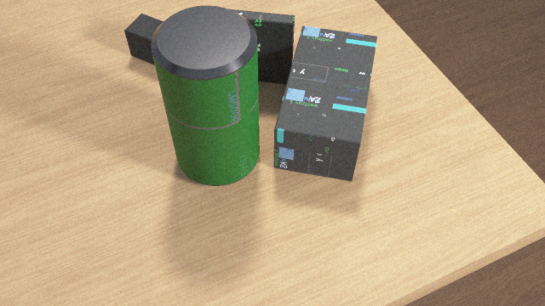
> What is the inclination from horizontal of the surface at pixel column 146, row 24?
about 0°
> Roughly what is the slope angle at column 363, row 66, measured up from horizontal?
about 0°
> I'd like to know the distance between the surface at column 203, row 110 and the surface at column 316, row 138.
about 8.8 centimeters
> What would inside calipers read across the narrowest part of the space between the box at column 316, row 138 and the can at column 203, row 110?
about 1.3 centimeters
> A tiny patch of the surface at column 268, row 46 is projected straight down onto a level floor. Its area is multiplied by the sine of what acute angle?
about 0°
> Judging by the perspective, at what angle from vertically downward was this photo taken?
about 37°
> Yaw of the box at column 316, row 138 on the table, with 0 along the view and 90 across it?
about 11°
